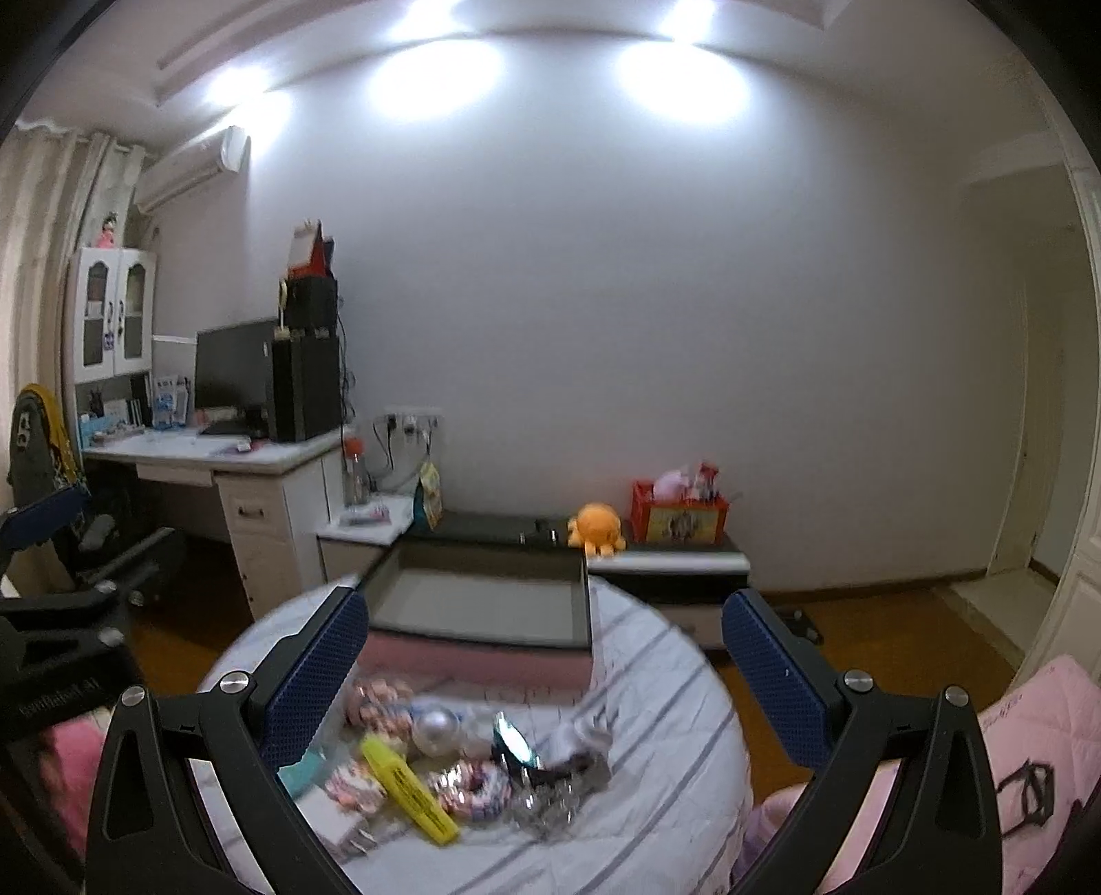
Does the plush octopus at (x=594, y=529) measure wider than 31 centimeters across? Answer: No.
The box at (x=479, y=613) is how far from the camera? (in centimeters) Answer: The distance between the lens and the box at (x=479, y=613) is 51.2 centimeters.
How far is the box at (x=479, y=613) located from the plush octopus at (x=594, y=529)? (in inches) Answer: Going straight from the box at (x=479, y=613) to the plush octopus at (x=594, y=529) covers 33.8 inches.
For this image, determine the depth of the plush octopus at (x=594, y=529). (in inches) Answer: The plush octopus at (x=594, y=529) sits 52.6 inches from the camera.
